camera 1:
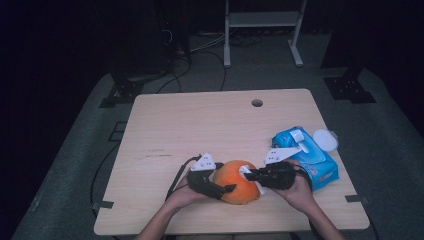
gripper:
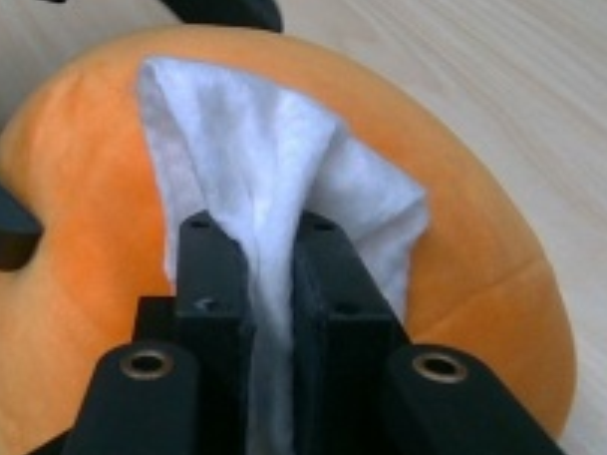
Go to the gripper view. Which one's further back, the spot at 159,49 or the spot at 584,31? spot at 584,31
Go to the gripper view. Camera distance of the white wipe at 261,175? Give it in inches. 4
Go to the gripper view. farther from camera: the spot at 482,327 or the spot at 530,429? spot at 482,327
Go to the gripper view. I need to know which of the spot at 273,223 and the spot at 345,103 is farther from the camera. spot at 345,103
